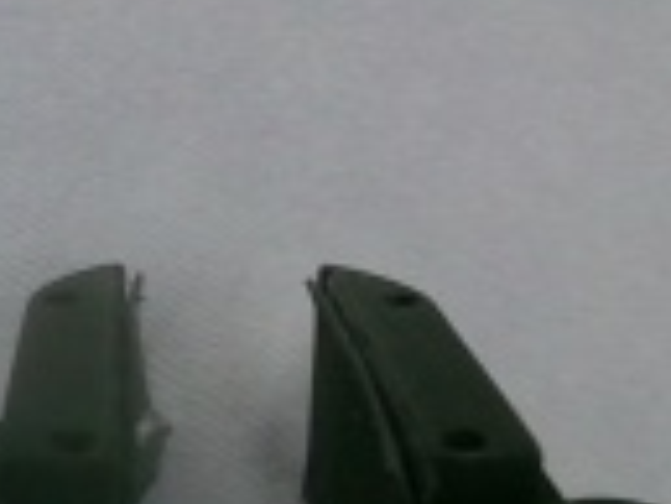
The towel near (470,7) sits 7.1 inches from the camera.
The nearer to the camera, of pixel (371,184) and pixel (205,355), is pixel (205,355).
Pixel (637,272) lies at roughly 6.5 inches from the camera.
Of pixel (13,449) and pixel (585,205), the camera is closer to pixel (13,449).
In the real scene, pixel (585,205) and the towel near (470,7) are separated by 1.4 inches, point to point.
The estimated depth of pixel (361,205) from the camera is 5.9 inches.
